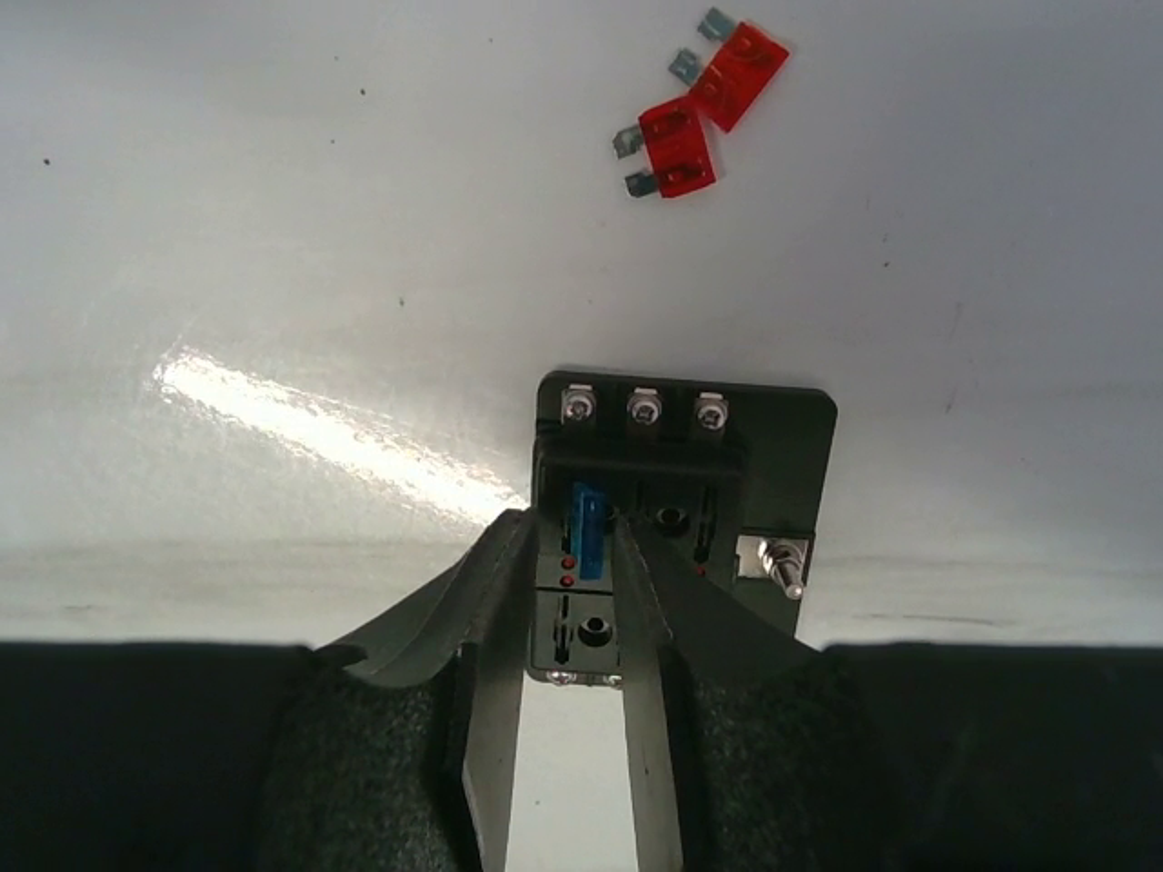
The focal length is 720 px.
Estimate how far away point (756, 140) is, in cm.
15.2
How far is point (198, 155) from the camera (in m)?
0.156
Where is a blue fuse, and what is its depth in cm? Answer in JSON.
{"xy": [587, 525], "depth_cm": 15.9}
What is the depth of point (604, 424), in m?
0.169
